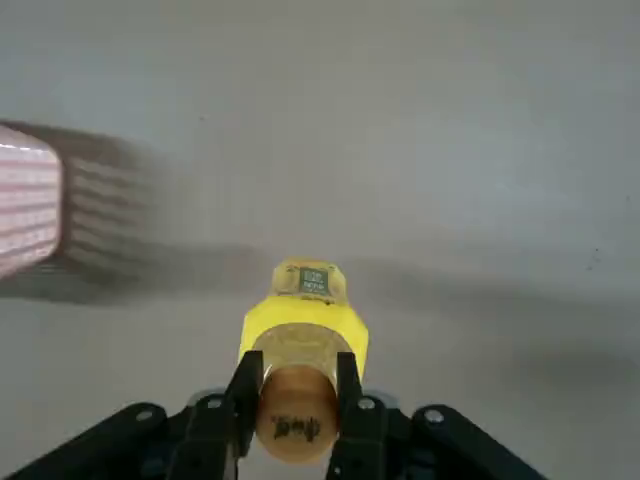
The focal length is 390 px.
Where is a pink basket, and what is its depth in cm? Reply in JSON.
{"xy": [30, 164], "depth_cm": 46.0}
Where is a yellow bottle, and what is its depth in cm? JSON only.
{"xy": [305, 322], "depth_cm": 17.9}
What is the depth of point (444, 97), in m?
0.494
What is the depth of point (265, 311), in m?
0.187
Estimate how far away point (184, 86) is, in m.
0.470
